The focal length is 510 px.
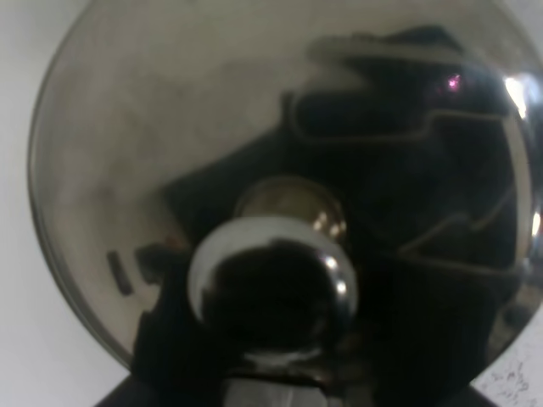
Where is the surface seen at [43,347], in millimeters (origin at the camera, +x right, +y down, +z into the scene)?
(-88, 53, 196)

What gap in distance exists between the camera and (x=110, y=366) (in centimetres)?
19.5

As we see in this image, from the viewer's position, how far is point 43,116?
0.520ft

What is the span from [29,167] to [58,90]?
0.092ft

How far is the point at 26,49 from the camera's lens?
0.159 m

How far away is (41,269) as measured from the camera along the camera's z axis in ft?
0.605

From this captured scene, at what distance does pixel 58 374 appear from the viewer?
0.200m

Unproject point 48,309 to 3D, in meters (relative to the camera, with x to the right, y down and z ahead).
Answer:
(-0.083, 0.038, 0.190)

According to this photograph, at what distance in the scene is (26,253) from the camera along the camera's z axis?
0.183 metres

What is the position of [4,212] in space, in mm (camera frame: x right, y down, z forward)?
(-93, 2, 179)

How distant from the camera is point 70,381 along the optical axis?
0.200 m

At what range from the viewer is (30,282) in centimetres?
18.7

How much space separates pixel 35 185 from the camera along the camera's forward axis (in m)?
0.164
